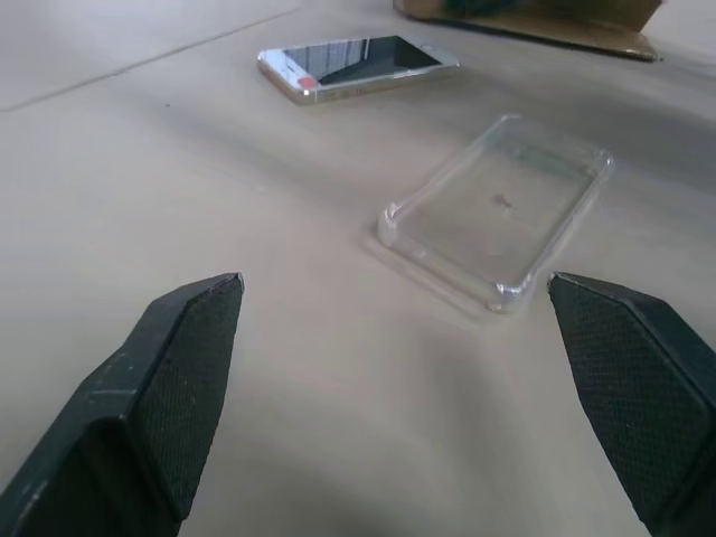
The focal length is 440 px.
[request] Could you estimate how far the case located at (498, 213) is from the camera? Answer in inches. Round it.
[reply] About 7 inches.
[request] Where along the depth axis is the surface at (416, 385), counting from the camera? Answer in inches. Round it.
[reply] About 5 inches.
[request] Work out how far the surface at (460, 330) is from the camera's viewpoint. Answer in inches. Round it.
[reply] About 5 inches.
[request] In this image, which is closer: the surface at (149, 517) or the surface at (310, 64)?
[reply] The surface at (149, 517).
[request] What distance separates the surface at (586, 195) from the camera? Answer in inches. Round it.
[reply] About 8 inches.
